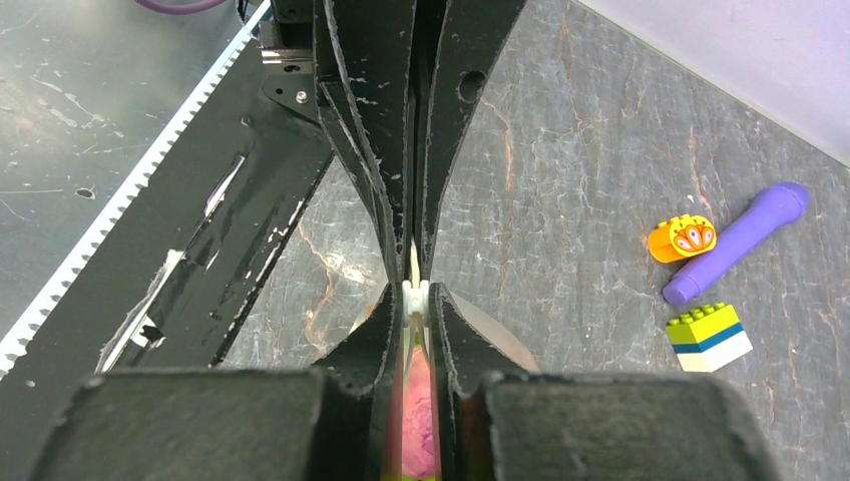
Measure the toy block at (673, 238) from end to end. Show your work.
Actual span ≈ 7.1 cm
Endpoints: (647, 246), (714, 228)
Span in the image = √((714 - 647)² + (246 - 228)²) = 69 px
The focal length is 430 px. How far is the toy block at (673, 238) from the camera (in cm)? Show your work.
Depth = focal length · actual span / span in the image = 430 · 7.1 / 69 = 44.2 cm
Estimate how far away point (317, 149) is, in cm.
38.8
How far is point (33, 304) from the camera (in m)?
0.300
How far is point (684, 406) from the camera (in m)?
0.032
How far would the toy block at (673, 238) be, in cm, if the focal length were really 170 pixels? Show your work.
Depth = focal length · actual span / span in the image = 170 · 7.1 / 69 = 17.5 cm
